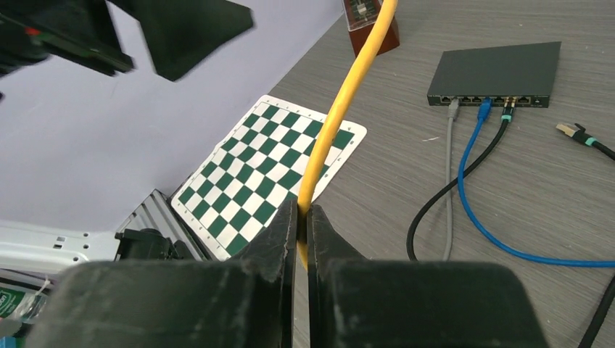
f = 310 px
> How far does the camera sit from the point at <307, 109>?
Roughly 653 millimeters from the viewpoint.
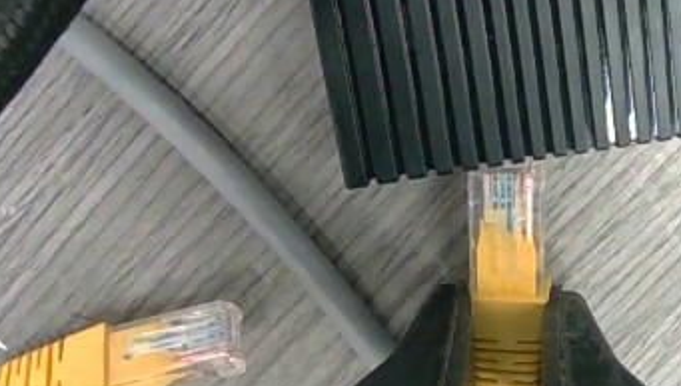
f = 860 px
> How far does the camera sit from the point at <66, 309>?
Roughly 162 millimeters from the viewpoint.
